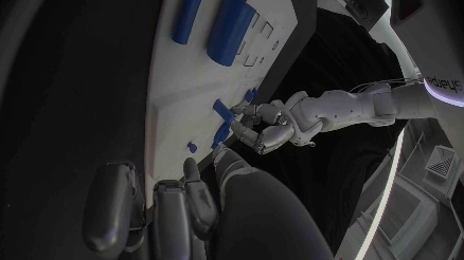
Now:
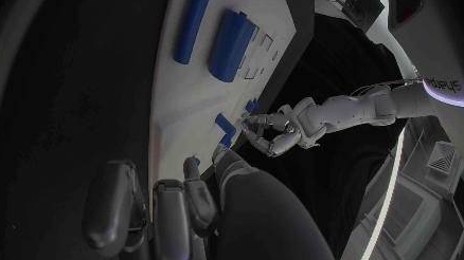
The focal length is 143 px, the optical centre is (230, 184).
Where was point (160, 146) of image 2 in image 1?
[156, 127]
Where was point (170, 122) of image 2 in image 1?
[167, 103]
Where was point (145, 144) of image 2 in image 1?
[142, 125]
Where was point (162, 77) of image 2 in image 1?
[160, 57]
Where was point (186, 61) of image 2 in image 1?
[185, 42]
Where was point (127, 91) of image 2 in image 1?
[125, 69]
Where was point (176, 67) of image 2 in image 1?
[174, 47]
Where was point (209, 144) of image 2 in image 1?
[207, 130]
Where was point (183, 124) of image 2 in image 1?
[180, 106]
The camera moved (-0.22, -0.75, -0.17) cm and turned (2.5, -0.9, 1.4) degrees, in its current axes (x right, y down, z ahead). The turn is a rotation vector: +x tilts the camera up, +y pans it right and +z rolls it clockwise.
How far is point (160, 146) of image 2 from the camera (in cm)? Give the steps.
In image 1: (156, 127)
Lens distortion: too large to triangulate
Depth by eye ≈ 13.9 cm
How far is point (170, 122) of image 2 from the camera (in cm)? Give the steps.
In image 1: (167, 103)
Lens distortion: too large to triangulate
Depth by eye ≈ 13.5 cm
